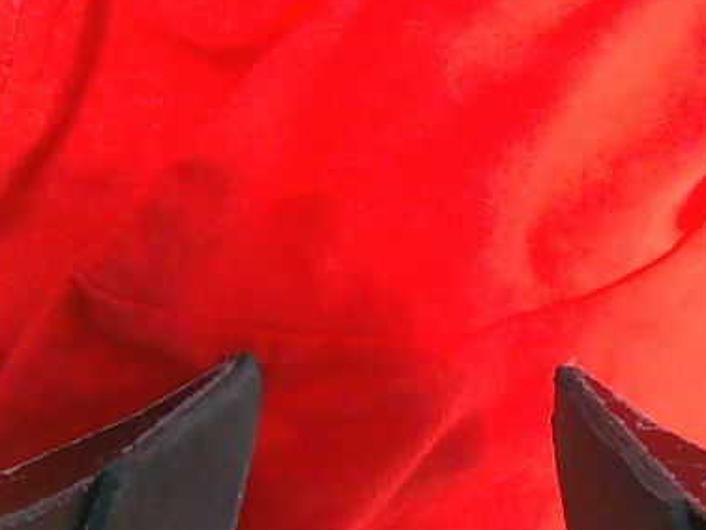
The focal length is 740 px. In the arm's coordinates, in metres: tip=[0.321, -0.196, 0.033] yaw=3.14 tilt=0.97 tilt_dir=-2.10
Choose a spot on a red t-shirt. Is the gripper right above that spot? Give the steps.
Red t-shirt: pixel (418, 120)
Spot straight below the gripper: (359, 367)
Error right in the picture: about 0.014 m
Error up in the picture: about 0.054 m
Picture right, in the arm's axes = (cos(yaw), sin(yaw)) = (cos(3.14), sin(3.14)) = (-1.000, 0.002)
Picture up, in the arm's axes = (-sin(yaw), cos(yaw)) = (-0.002, -1.000)
Move = error right * picture right + error up * picture up = 0.014 * (-1.000, 0.002) + 0.054 * (-0.002, -1.000) = (-0.014, -0.054) m
Goal = tip + move = (0.321, -0.196) + (-0.014, -0.054) = (0.307, -0.250) m
Length of the move = sqrt((-0.014)^2 + (-0.054)^2) = 0.056 m
Lined up (within 0.02 m)? 0.056 >= 0.02, so no
